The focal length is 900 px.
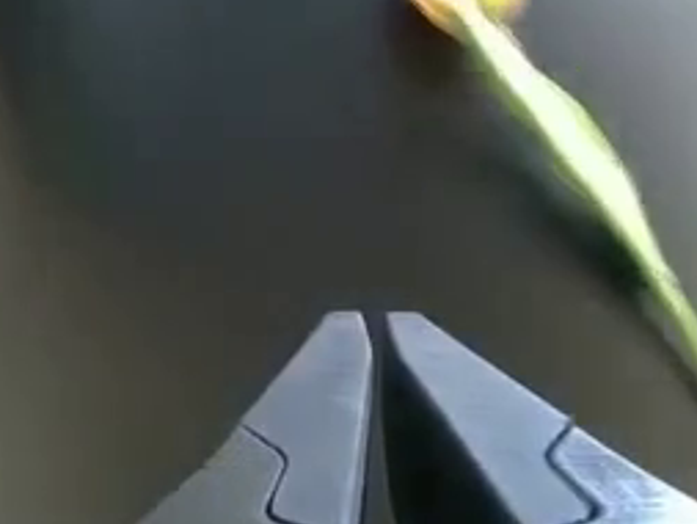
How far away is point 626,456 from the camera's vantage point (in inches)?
9.52

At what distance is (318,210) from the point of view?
0.25 m

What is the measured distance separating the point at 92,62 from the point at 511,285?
0.453 ft

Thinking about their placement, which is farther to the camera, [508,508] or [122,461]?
[122,461]

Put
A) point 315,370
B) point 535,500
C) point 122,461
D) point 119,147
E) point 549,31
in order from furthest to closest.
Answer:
point 549,31
point 119,147
point 122,461
point 315,370
point 535,500

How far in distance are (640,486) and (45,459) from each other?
173 millimetres

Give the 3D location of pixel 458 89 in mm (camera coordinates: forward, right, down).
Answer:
(282, 35, -55)

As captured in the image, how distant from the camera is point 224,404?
0.22m

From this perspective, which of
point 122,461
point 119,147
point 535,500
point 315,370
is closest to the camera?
point 535,500

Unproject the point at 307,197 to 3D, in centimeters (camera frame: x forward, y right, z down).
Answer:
(25.4, -1.2, -1.9)

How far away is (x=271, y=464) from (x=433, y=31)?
24.3 cm

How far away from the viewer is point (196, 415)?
221 mm

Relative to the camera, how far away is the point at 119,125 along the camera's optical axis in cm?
25.1

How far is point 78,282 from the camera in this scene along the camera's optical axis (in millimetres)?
229

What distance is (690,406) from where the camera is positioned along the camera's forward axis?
25.1cm

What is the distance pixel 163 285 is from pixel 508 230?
0.10 meters

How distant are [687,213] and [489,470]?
232mm

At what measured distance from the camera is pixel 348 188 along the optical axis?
258mm

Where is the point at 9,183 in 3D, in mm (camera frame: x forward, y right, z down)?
(237, -92, -21)

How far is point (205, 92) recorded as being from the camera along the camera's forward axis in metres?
0.26

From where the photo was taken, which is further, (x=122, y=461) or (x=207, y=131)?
(x=207, y=131)

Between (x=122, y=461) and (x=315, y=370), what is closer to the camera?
(x=315, y=370)

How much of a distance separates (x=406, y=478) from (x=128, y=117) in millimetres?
187
